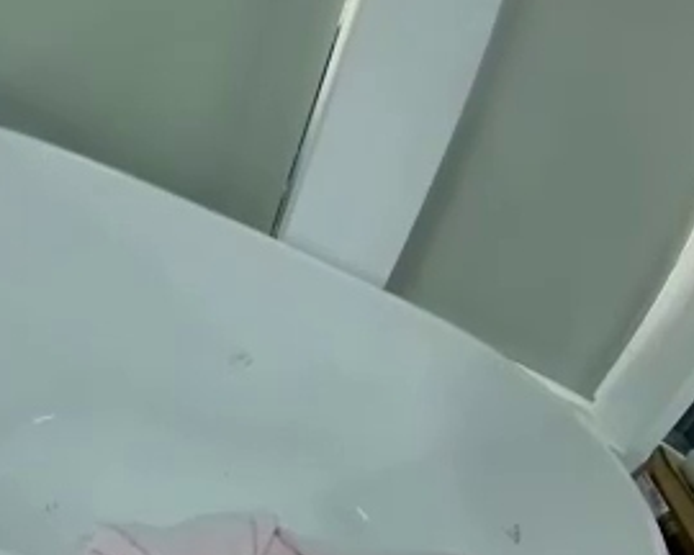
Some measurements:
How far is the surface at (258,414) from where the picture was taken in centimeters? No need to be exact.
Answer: Depth: 69 centimetres.
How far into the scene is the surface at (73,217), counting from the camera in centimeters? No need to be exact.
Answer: Roughly 55 centimetres.
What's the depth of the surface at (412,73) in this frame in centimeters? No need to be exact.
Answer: It's 67 centimetres away.
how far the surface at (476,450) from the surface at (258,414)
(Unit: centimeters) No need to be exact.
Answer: Straight line: 44 centimetres.
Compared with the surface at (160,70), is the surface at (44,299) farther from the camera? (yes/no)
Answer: No
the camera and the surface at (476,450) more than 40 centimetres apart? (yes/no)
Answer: Yes
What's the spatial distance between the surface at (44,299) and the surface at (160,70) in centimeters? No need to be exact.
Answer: Around 51 centimetres.
